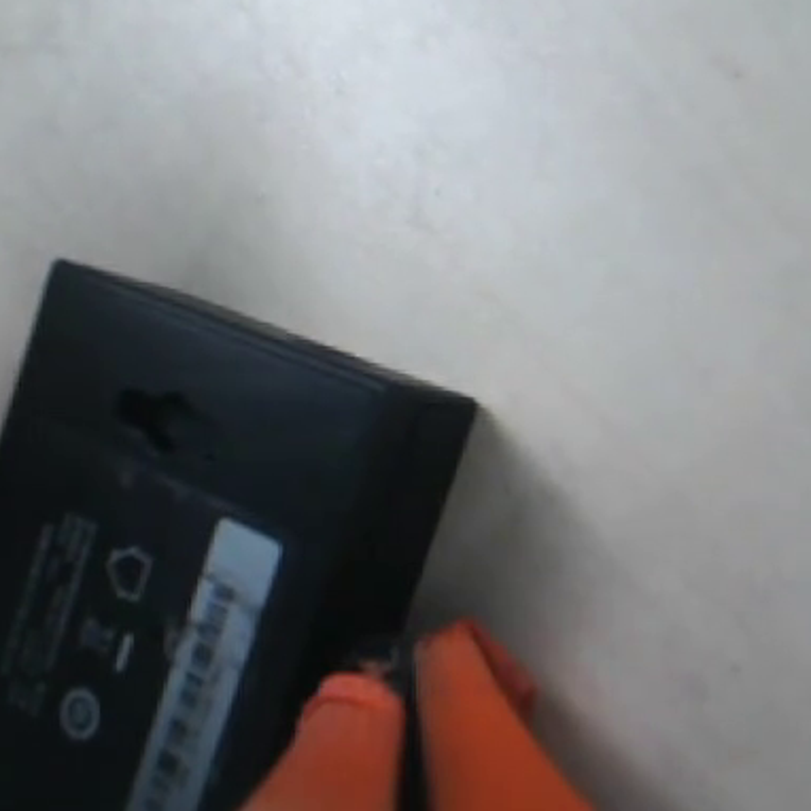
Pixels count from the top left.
(1) Does the pale barcode label lie on the left-hand or right-hand side of the gripper?
Solution: Left.
(2) In this wrist-cam shot, should you move up or down to point straight at the pale barcode label?
Solution: Up.
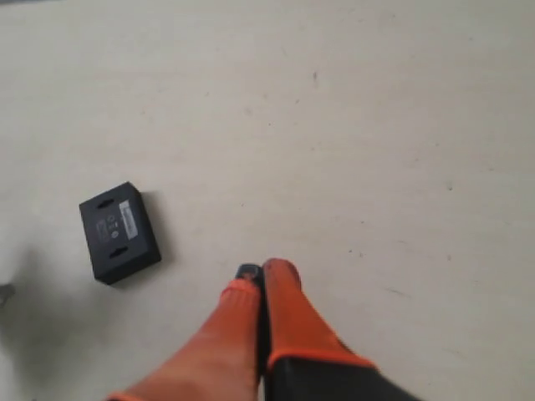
(3) Does the pale barcode label lie on the left-hand or right-hand side of the gripper?
Solution: Left.
